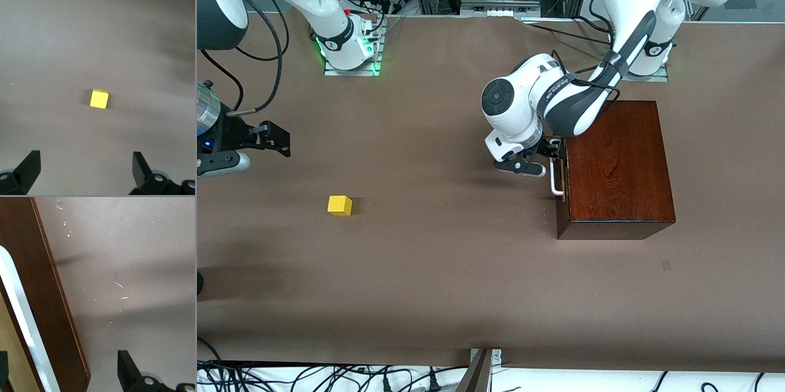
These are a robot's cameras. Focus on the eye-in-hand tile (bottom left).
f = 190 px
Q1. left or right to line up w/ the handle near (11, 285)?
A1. Going by the photo, left.

